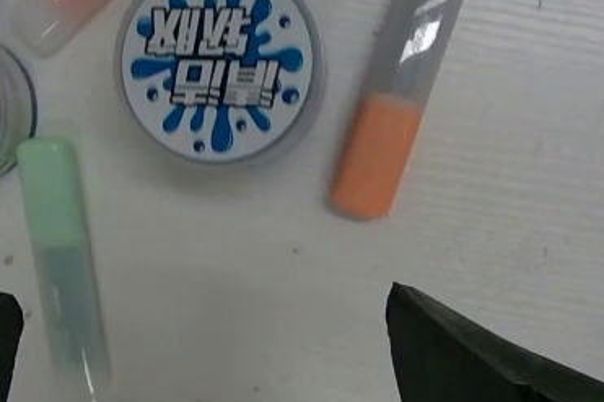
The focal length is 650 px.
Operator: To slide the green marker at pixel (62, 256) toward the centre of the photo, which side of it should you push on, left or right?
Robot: left
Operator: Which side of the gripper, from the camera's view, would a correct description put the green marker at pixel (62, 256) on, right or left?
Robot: left
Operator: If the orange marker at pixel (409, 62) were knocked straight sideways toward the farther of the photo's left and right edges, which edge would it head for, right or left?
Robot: left
